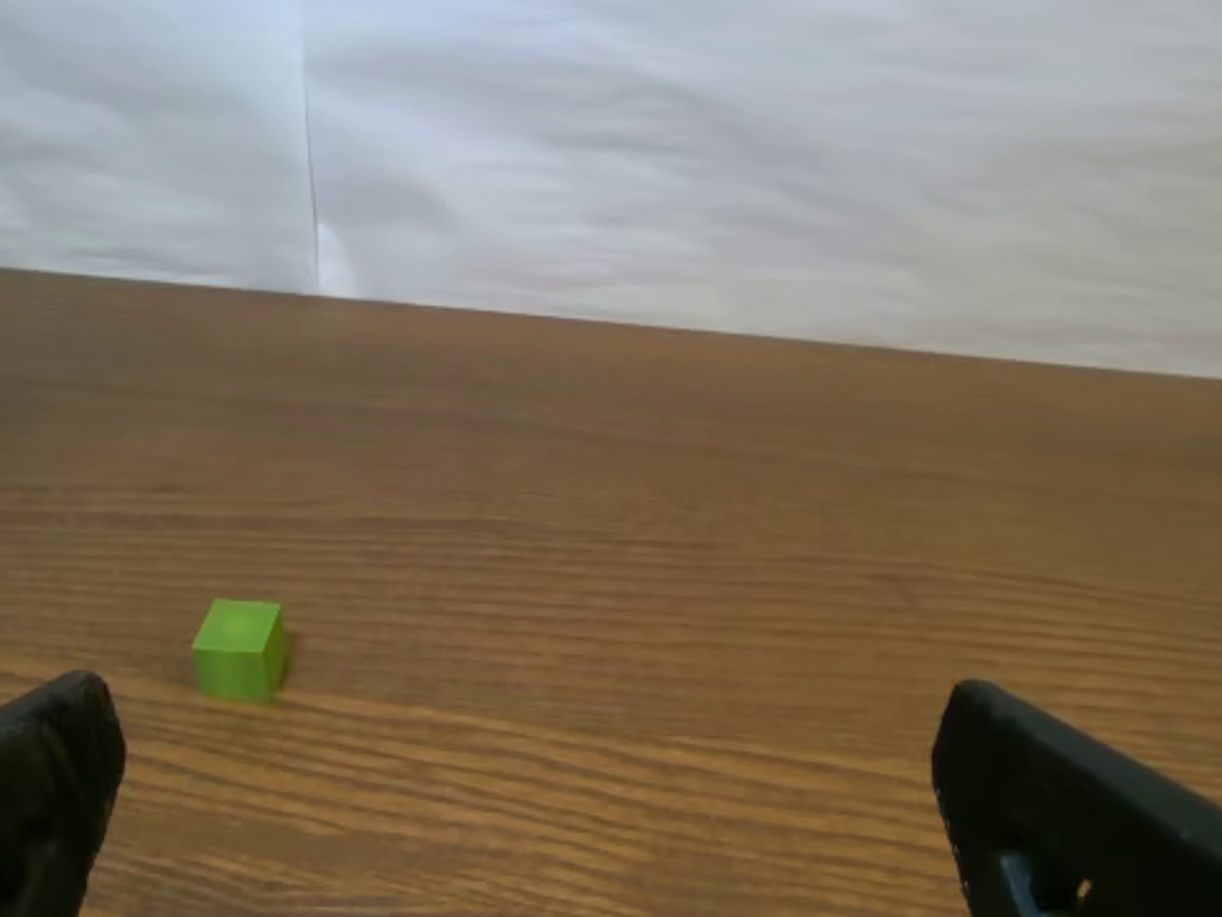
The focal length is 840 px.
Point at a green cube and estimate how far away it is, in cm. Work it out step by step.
Position in the image: (240, 648)
Edge pixels: (237, 700), (243, 601)
Apparent span = √((243 - 237)² + (700 - 601)²) = 99 px
Physical span ≈ 3.7 cm
Distance = focal length × physical span / apparent span = 840 × 3.7 / 99 = 31.4 cm
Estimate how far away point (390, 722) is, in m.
0.309
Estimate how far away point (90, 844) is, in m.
0.092
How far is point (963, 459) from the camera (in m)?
0.492
